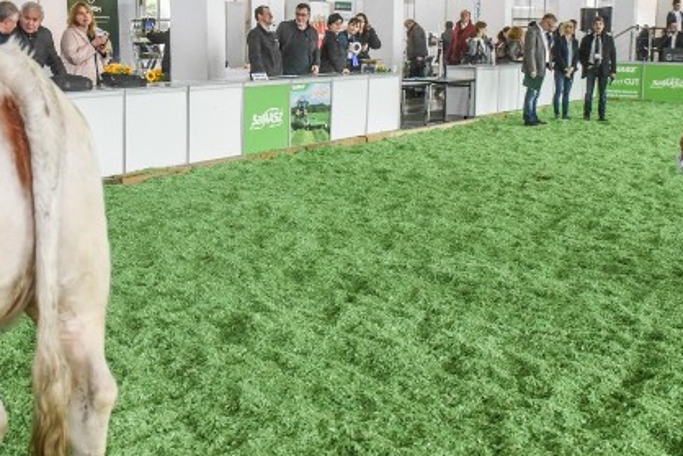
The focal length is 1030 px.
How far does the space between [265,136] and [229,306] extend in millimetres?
6892

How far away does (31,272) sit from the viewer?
2.75 metres

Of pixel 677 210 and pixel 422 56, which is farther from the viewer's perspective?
pixel 422 56

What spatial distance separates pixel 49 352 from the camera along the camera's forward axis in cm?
269

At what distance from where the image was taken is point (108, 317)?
5551mm

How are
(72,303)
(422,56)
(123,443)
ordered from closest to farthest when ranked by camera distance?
(72,303) < (123,443) < (422,56)

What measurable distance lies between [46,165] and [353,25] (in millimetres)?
16917

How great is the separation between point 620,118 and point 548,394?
1424 cm

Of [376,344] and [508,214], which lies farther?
[508,214]

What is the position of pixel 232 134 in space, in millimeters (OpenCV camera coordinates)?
(-1258, -1079, 11952)

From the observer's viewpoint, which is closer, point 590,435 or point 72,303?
point 72,303

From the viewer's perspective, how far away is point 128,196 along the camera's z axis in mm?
9313

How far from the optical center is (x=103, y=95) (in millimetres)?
10137

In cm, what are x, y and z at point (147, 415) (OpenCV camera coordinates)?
(-78, 76, 417)

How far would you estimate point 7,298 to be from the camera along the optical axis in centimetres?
275

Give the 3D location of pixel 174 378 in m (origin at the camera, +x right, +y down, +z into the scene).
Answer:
(-0.75, 0.68, 4.64)

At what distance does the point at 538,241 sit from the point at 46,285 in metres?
5.58

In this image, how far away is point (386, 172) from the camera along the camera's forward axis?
36.7ft

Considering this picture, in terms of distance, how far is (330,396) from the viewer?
14.6 feet

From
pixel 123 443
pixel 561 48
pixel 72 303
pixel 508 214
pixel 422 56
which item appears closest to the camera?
pixel 72 303

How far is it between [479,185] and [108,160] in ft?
12.3

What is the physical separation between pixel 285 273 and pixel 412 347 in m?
1.67

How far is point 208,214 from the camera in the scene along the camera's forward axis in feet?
28.2
